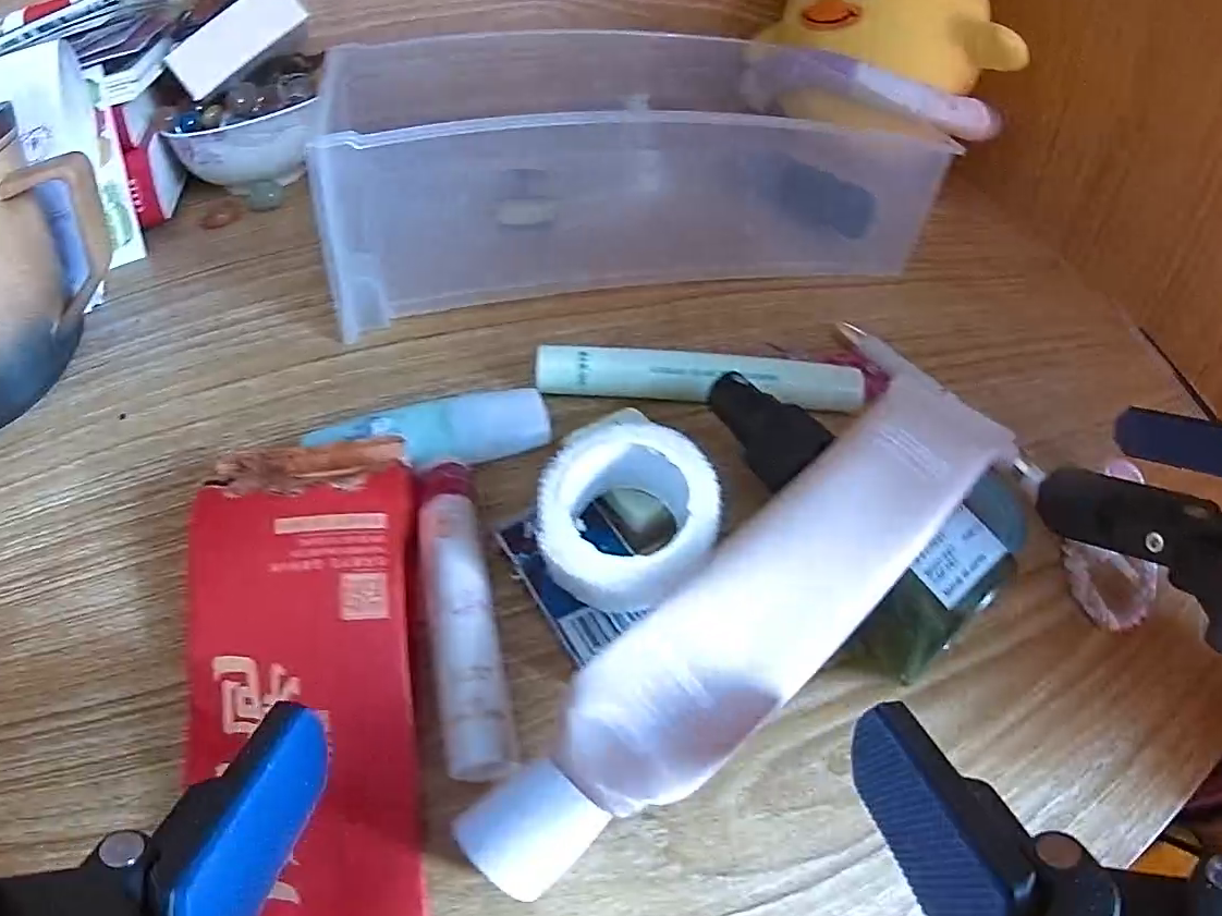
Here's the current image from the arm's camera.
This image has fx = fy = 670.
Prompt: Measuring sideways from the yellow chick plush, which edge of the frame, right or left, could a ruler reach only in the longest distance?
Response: Left.

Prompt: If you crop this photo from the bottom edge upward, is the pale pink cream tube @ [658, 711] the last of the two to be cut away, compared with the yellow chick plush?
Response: No.

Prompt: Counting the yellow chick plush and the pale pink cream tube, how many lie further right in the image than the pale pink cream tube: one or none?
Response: One.

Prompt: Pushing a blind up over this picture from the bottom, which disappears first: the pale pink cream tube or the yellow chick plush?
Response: The pale pink cream tube.

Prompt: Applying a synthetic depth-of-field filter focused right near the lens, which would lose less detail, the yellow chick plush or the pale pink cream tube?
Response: The pale pink cream tube.

